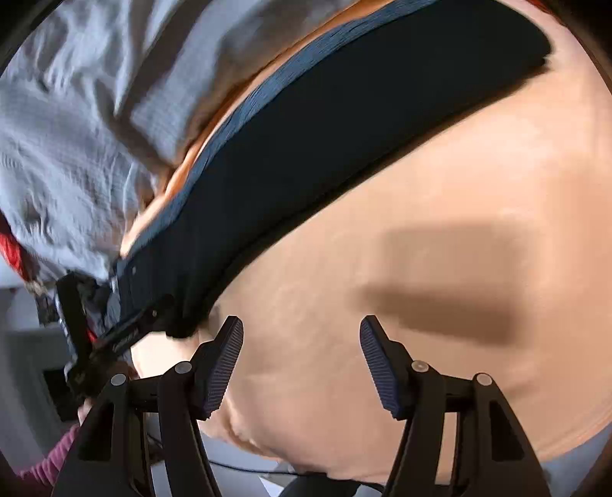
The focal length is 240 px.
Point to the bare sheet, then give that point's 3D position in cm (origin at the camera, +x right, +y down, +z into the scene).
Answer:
(441,229), at (8.5, -1.3, 13.2)

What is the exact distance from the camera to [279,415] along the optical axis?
194 millimetres

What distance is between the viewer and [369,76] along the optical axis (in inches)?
6.27

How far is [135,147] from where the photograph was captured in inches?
10.87

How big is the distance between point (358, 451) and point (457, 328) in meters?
0.14

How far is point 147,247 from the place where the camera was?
1.284 ft

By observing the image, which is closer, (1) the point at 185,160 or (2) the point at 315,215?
(2) the point at 315,215

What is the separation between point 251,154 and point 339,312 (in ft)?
0.60

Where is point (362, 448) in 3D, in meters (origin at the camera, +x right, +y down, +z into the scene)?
(0.051, 0.173, 0.147)

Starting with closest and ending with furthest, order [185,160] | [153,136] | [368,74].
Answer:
[368,74]
[153,136]
[185,160]

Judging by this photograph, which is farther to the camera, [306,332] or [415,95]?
[306,332]

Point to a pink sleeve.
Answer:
(45,467)

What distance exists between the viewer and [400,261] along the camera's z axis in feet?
0.50

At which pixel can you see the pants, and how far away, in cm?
[345, 114], 17.2 cm

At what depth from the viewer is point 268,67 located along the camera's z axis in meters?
0.23

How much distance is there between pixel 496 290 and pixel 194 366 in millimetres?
161

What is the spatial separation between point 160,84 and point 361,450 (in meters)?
0.45

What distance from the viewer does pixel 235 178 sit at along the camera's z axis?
0.25 metres

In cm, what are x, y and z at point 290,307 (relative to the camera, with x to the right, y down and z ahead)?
(-1.4, 5.0, 19.8)

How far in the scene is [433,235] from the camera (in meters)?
0.14
